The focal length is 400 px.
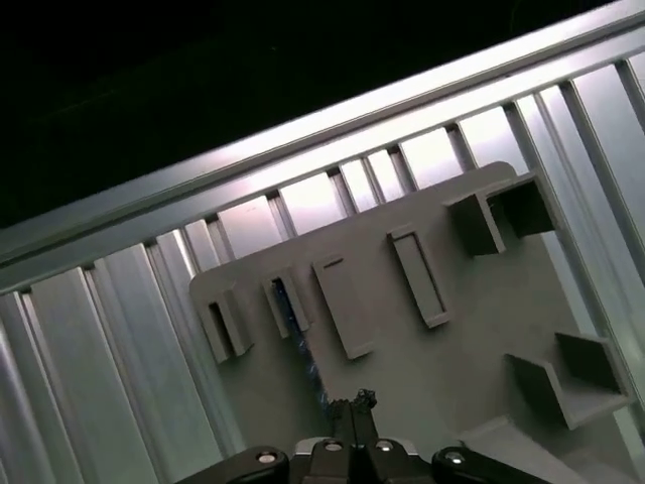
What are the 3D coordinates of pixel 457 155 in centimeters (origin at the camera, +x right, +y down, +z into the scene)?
(8.4, -5.7, 24.7)

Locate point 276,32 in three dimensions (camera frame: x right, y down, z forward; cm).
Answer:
(-11.4, -54.7, 101.0)

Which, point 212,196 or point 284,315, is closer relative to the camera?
point 284,315

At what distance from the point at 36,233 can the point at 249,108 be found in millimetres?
799

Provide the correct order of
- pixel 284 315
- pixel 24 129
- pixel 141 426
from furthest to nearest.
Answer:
pixel 24 129
pixel 141 426
pixel 284 315

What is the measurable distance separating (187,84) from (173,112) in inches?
3.22

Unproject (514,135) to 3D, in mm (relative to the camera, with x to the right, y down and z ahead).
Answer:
(121, -70, 249)

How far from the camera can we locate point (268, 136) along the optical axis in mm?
241

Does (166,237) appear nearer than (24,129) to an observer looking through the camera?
Yes

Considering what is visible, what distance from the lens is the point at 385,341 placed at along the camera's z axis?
23.2cm

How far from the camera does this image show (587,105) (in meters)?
0.250

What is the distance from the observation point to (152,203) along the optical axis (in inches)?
9.47

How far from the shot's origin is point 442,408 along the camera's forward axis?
0.231 m

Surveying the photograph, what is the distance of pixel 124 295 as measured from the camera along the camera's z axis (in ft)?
0.771

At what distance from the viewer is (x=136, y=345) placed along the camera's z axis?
9.20 inches

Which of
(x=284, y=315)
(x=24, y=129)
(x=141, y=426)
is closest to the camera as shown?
(x=284, y=315)

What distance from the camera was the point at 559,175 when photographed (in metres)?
0.247

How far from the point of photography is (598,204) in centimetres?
24.6

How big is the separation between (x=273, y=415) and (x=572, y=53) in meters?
0.289

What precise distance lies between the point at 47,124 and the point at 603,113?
1.118 metres

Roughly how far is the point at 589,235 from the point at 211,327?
23.2cm

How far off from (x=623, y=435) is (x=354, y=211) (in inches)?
8.38
